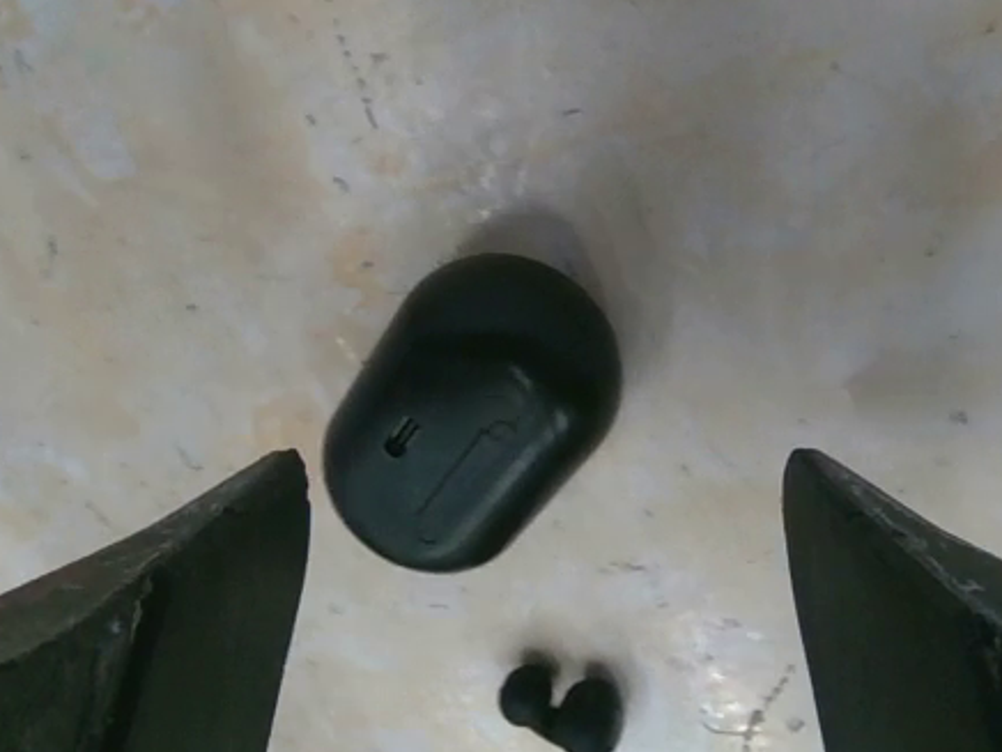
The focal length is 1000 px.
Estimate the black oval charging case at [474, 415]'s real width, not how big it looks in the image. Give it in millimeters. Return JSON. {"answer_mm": 37}
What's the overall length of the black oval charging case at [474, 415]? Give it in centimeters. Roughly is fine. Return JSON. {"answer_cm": 6}
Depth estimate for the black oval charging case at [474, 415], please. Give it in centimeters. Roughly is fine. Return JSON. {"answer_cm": 16}
